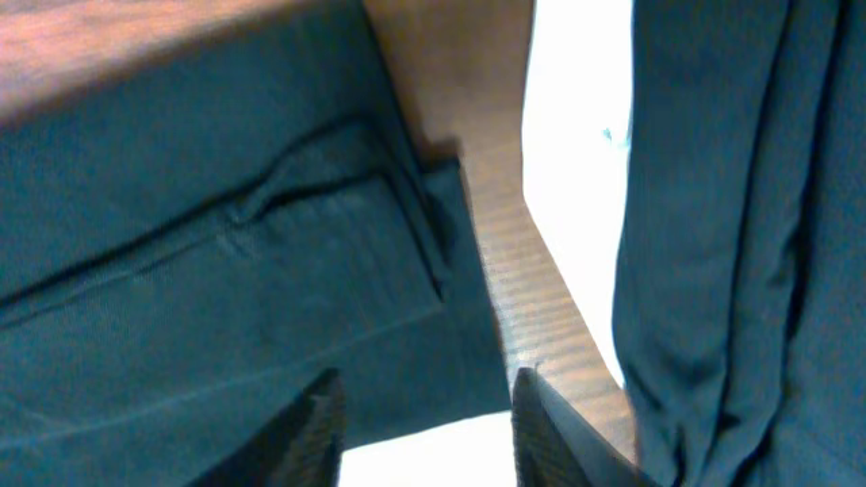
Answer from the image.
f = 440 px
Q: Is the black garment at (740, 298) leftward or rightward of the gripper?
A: Right, judging by the image.
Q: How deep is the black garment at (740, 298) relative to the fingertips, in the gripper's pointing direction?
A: Roughly 6.6 cm ahead of the tips.
